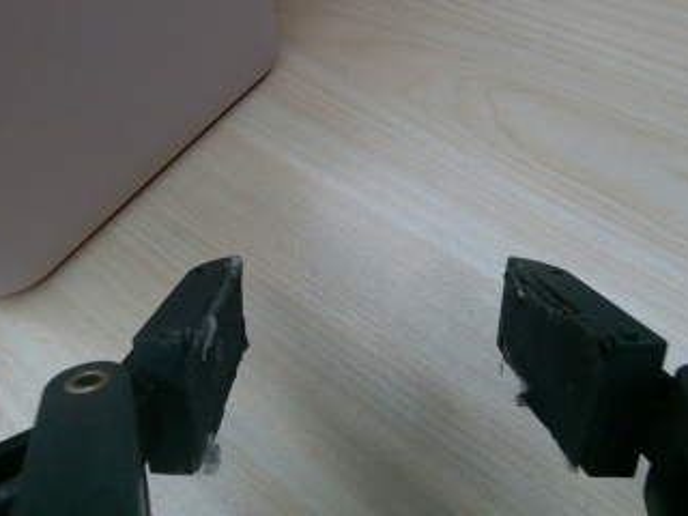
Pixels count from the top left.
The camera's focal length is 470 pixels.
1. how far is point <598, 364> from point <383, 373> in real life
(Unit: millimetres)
68
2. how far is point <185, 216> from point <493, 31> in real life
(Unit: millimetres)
145
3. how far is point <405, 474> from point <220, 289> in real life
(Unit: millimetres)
70
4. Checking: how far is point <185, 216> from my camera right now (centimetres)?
15.6
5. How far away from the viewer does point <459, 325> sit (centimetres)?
13.5
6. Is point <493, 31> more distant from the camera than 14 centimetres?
yes
